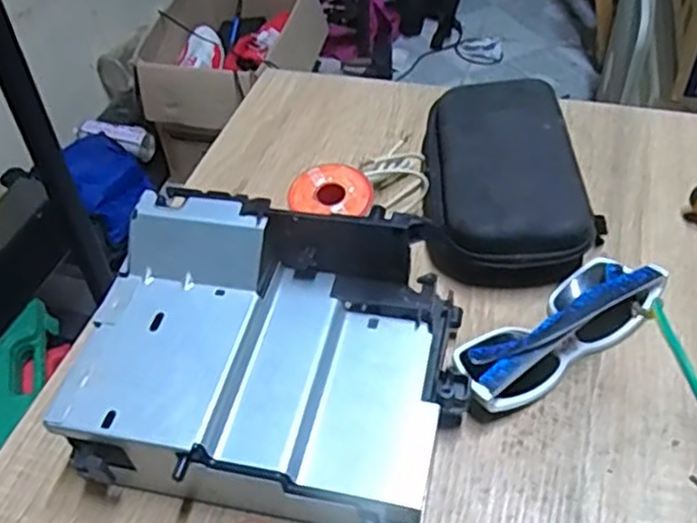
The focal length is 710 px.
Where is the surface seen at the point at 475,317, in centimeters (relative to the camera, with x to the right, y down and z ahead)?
(8.0, 3.5, 44.2)

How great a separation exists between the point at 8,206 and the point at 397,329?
799mm

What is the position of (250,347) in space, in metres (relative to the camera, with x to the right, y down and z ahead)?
(-0.051, 0.045, 0.370)

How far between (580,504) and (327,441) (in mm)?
134

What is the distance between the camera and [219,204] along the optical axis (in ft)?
1.280

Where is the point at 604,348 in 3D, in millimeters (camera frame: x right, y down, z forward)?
(151, 52, 417)

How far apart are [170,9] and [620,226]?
1360 millimetres

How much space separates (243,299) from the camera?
380mm

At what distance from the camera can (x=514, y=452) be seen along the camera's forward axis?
14.92 inches

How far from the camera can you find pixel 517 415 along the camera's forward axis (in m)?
0.393

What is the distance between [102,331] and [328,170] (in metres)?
0.174

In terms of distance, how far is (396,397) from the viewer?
363 mm

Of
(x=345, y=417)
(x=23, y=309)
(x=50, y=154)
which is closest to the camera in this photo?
(x=345, y=417)

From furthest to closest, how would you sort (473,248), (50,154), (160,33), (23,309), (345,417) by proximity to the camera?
(160,33), (23,309), (50,154), (473,248), (345,417)

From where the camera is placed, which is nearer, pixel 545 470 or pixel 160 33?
pixel 545 470

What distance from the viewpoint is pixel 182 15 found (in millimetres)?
1612

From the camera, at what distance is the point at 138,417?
338 millimetres

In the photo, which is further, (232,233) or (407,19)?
(407,19)

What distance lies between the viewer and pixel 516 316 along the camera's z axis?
1.451 feet

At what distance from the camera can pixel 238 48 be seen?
5.190ft

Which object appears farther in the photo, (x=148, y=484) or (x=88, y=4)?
(x=88, y=4)

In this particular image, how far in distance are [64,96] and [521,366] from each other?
1469mm

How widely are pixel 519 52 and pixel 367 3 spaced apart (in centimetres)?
43.2
